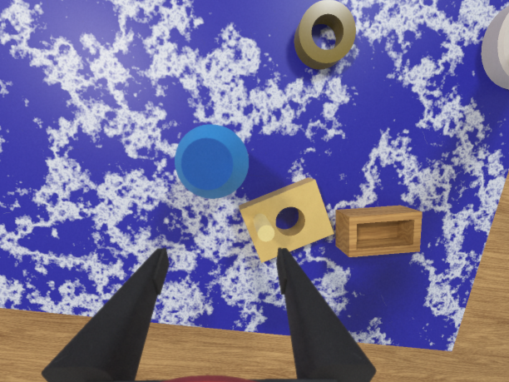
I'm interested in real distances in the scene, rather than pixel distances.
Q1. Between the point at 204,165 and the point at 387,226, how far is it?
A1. Roughly 24.9 centimeters

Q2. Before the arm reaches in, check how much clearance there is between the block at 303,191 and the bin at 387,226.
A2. Roughly 1.2 centimeters

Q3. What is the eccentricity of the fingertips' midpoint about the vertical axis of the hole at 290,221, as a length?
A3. Roughly 7.0 centimeters

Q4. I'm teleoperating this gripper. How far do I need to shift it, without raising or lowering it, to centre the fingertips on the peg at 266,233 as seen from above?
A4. Roughly 3.7 centimeters

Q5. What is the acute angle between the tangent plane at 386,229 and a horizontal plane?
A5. Roughly 0 degrees

